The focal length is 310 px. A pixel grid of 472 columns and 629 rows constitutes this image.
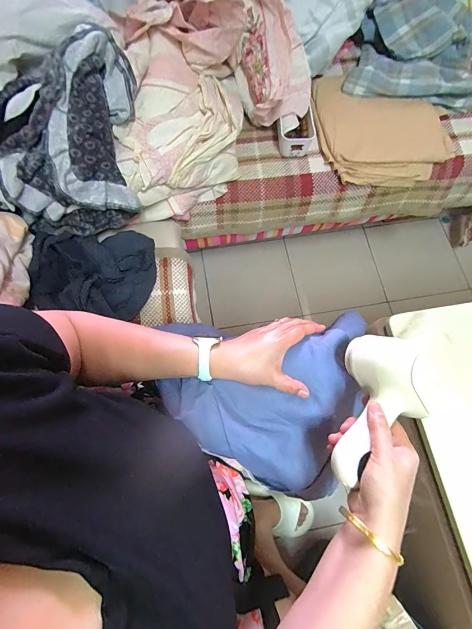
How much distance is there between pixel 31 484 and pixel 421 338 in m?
0.60

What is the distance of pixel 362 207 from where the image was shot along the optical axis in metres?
0.84

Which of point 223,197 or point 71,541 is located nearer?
point 71,541

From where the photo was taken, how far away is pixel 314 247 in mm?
1099

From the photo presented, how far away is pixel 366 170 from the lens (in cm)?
74.9

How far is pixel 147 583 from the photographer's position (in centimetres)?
23.2

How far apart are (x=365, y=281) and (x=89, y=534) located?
1.01 meters

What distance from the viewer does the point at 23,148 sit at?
0.53 metres

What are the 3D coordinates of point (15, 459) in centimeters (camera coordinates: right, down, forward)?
(-14.2, 9.3, 20.0)

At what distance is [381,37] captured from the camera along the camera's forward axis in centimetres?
83.5

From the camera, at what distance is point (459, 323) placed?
0.56m

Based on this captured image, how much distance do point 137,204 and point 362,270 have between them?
2.457 ft

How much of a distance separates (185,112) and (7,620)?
2.478 feet

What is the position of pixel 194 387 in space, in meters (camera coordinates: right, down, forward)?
(-0.059, 0.104, 0.441)

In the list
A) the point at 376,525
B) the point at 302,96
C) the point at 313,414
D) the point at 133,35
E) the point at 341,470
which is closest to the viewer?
the point at 376,525

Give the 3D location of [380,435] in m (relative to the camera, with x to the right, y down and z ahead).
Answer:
(0.158, 0.132, 0.339)

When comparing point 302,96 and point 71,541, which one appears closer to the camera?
point 71,541

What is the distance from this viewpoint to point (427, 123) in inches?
29.59

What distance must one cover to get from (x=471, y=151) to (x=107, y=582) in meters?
1.07

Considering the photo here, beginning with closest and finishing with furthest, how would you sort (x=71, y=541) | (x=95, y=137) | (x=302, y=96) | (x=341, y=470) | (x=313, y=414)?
1. (x=71, y=541)
2. (x=341, y=470)
3. (x=313, y=414)
4. (x=95, y=137)
5. (x=302, y=96)

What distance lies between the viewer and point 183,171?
2.090 ft

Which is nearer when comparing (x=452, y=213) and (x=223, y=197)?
(x=223, y=197)

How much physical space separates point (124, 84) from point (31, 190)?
25.9cm
